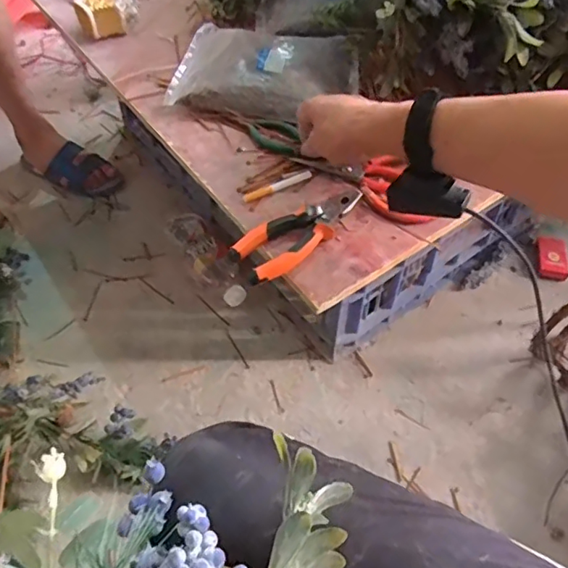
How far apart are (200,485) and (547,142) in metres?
0.342

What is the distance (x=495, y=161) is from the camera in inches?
16.00

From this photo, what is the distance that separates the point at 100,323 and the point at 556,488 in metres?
0.831

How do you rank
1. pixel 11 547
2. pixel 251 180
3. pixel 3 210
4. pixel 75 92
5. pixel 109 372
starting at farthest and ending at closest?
pixel 75 92 > pixel 3 210 > pixel 109 372 > pixel 11 547 > pixel 251 180

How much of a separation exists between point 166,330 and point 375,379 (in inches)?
15.61

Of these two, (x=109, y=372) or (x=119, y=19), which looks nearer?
(x=119, y=19)

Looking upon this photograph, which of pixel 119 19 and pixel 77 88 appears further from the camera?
pixel 77 88

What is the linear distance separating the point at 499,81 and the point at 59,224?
899 millimetres

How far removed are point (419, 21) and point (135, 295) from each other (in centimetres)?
70.2

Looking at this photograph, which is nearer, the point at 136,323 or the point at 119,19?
the point at 119,19

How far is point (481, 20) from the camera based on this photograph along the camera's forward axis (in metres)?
0.622

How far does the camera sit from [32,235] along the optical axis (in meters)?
1.128

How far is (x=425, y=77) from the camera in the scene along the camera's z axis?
2.284 ft

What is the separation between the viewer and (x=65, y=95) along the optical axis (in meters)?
1.392

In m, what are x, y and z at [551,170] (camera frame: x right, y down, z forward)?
(0.186, -0.079, 0.376)

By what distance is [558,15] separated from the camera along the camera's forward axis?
1.974 ft

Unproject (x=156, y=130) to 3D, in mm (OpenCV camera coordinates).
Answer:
(-158, -191, 673)

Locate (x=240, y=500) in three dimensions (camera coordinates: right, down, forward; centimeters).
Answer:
(-3.1, 15.2, 38.0)

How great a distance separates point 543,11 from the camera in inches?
21.24

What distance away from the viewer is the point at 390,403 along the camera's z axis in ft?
3.107

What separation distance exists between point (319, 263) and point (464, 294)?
23.50 inches

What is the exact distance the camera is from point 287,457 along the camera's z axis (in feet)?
1.081

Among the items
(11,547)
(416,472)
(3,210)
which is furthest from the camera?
(3,210)
